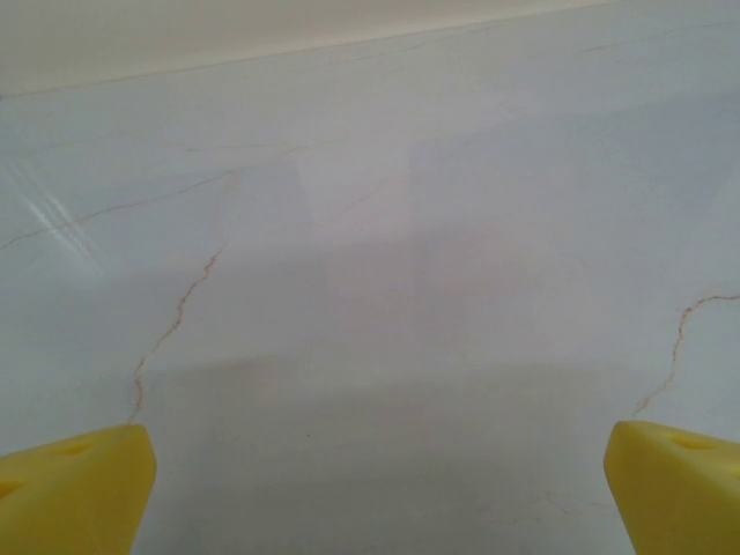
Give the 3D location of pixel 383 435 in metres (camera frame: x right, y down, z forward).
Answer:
(0.004, 0.056, 0.159)

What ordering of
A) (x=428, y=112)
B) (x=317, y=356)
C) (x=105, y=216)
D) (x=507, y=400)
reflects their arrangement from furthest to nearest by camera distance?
(x=428, y=112)
(x=105, y=216)
(x=317, y=356)
(x=507, y=400)

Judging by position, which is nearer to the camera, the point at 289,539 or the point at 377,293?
the point at 289,539

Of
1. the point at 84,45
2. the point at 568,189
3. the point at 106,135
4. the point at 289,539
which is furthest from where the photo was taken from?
the point at 84,45

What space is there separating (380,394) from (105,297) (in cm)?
14.5

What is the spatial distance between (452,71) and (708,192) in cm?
18.6

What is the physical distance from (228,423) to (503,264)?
0.434 feet

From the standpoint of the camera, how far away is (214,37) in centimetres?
38.7

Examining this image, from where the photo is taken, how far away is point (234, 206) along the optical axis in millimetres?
253

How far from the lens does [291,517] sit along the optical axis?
14.4cm

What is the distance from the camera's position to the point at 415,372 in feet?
0.570

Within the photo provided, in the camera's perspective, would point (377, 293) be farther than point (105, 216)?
No

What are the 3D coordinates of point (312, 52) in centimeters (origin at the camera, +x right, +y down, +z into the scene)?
(-4.8, -18.7, 37.8)

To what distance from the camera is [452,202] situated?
235 mm

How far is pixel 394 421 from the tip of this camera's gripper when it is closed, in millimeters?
71

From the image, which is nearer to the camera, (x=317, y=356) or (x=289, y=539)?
(x=289, y=539)

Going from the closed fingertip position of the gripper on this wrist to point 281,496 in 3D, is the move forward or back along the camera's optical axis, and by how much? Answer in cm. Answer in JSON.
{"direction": "forward", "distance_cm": 5.6}

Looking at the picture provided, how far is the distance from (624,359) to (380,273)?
0.104m

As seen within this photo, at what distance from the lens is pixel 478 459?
0.493ft

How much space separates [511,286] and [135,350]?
0.540 ft

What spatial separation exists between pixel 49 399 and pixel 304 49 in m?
0.326

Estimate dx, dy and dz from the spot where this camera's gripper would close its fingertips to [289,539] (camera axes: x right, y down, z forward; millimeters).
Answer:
(-27, 47, 47)

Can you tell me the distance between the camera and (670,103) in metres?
0.271

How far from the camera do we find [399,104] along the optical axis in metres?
0.306

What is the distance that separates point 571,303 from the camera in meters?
0.186

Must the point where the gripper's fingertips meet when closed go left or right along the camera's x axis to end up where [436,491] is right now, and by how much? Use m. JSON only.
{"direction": "right", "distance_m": 0.020}

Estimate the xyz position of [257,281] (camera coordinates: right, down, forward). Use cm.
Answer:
(-5.3, 0.2, 21.4)
